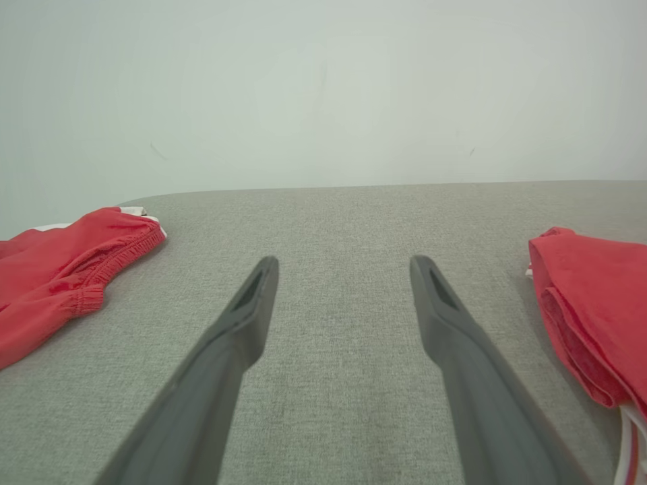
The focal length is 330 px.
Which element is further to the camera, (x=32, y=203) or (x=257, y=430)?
(x=32, y=203)

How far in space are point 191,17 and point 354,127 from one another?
0.30 m

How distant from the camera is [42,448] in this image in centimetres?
17.9

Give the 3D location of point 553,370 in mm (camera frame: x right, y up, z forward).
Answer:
(142, -79, 189)

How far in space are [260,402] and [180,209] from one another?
1.011 feet

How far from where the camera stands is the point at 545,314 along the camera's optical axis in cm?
20.5

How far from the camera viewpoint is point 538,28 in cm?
49.8

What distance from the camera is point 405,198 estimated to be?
0.41 meters

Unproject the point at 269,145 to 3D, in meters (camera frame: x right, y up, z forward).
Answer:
(-0.098, 0.176, 0.608)

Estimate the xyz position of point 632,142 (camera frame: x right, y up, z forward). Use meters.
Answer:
(0.572, 0.188, 0.569)

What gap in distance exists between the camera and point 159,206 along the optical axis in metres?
0.44

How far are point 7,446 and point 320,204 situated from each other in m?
0.33

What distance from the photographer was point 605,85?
0.53m

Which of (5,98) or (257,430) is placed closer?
(257,430)

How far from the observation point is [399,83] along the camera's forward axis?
54.9 centimetres

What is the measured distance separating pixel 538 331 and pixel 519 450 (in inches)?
7.72

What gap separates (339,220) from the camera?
14.14 inches

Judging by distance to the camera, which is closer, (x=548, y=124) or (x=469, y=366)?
(x=469, y=366)

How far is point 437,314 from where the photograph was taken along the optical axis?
83 mm

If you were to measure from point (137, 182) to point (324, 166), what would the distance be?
14.35 inches

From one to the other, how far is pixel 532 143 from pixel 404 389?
58.2 centimetres

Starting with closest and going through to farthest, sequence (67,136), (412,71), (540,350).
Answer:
1. (540,350)
2. (412,71)
3. (67,136)

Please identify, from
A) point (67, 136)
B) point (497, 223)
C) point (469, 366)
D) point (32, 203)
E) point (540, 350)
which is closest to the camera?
point (469, 366)
